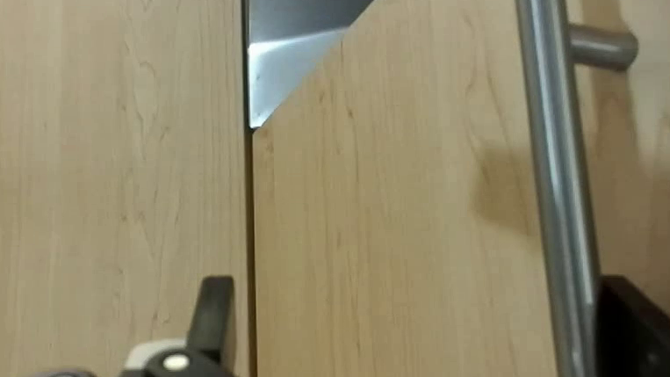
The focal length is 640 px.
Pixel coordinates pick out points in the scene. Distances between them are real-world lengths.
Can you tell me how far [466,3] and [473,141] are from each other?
0.333 ft

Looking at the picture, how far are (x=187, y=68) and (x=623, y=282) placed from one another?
43.5cm

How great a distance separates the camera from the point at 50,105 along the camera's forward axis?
0.56 m

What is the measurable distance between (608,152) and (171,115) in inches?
12.69

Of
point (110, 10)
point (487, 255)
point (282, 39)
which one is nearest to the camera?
point (487, 255)

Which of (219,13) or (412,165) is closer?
(412,165)

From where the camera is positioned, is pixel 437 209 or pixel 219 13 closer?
pixel 437 209

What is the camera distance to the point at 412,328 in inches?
16.83

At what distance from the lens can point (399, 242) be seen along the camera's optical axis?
0.45m

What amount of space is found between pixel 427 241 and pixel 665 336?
31.0cm

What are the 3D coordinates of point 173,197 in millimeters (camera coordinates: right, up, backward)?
(-128, -7, -501)

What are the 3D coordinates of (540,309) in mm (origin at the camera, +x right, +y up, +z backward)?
(128, -77, -409)

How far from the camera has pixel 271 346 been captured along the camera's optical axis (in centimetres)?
44.8

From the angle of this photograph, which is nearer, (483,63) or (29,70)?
(483,63)

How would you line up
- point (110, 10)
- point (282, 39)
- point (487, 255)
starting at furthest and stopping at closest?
1. point (110, 10)
2. point (282, 39)
3. point (487, 255)

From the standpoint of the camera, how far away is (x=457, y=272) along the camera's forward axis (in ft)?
1.41

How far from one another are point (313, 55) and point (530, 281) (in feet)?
0.75

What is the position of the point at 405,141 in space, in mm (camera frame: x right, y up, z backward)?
(49, 32, -462)

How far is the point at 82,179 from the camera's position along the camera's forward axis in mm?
530

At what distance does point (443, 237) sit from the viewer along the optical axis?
43.7 centimetres

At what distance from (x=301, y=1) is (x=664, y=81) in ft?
0.81

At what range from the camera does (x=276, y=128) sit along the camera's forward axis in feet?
1.61

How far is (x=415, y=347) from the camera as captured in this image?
1.390ft
